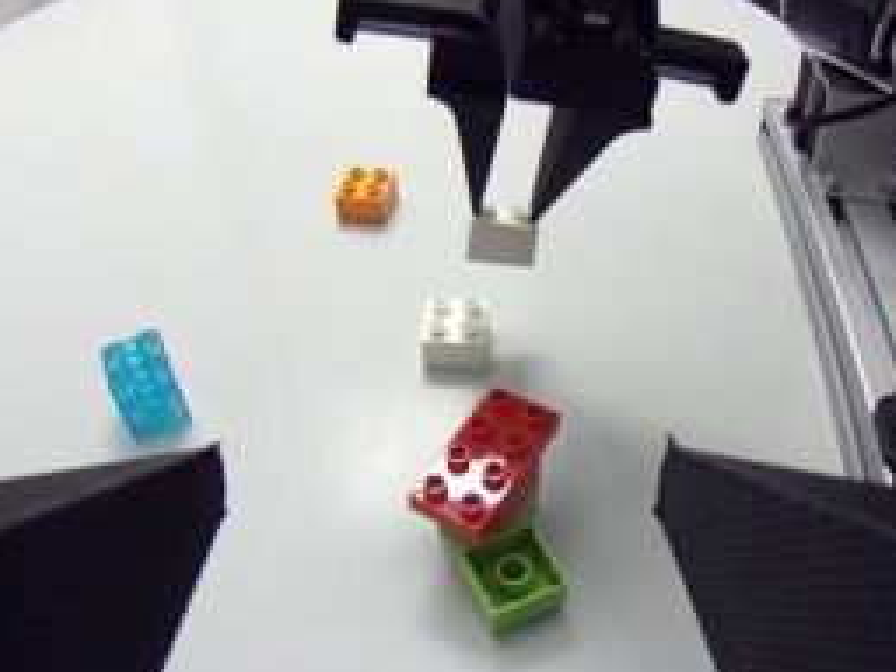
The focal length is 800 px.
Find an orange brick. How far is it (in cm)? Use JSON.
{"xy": [369, 183], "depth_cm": 49.0}
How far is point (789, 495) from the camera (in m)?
0.08
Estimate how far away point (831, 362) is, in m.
0.36
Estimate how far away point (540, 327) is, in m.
0.41
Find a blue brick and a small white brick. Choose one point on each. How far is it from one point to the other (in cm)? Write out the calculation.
Blue brick: at (134, 358), depth ≈ 35.7 cm
Small white brick: at (453, 334), depth ≈ 38.6 cm
Gap in the image plane ≈ 15.2 cm
Depth gap = 38.6 − 35.7 = 2.9 cm
Straight-line distance = √(gap in the image plane² + depth gap²) = √(15.2² + 2.9²) = 15.5 cm
